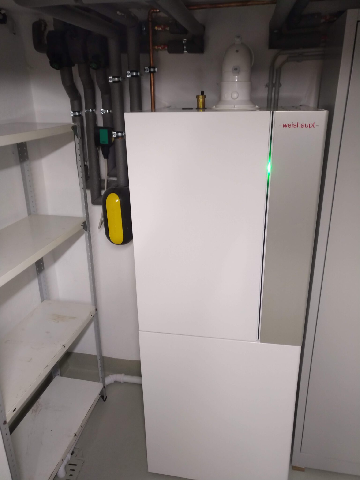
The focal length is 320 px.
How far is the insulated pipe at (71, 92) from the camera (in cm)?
147.3
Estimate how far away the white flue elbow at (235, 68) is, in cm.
116.6
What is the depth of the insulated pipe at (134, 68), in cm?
141.9
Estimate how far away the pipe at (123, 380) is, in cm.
191.5
